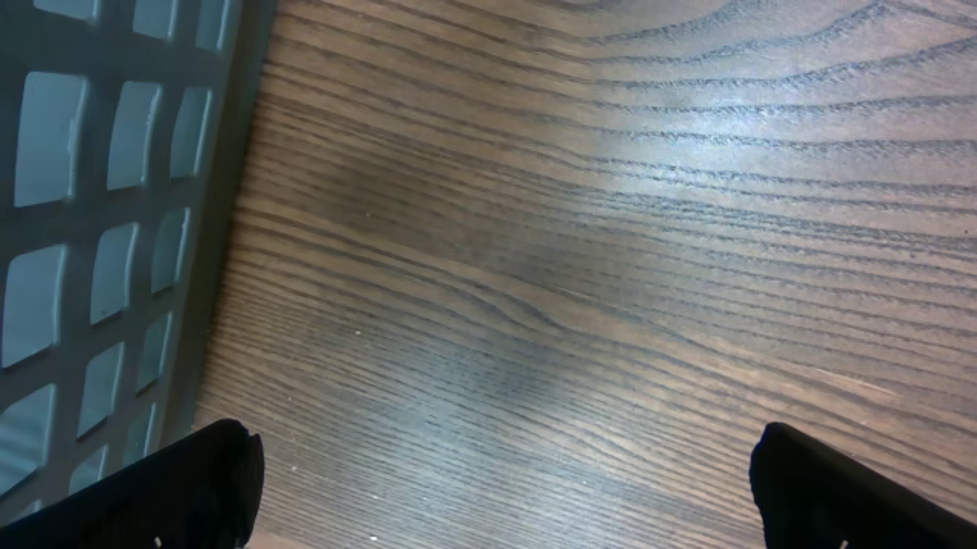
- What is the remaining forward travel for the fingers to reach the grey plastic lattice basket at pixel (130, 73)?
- 4.5 cm
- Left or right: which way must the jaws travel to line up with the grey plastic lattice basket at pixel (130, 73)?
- Left
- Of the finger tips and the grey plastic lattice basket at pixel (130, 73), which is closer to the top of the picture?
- The grey plastic lattice basket at pixel (130, 73)
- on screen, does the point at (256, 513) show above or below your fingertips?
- Below
